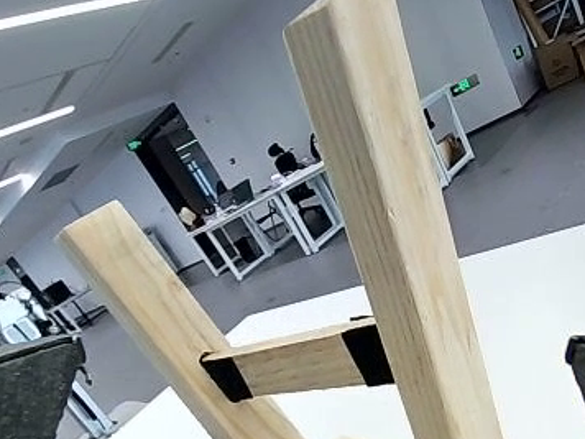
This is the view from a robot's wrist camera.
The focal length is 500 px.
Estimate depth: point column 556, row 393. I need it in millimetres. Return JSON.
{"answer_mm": 300}
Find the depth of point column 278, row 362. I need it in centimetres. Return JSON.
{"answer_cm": 21.3}
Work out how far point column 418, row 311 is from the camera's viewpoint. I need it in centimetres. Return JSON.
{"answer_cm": 14.4}
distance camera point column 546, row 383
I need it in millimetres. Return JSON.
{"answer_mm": 314}
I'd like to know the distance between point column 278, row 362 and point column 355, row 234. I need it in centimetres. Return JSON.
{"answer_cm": 9.1}
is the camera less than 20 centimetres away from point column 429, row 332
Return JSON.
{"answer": true}
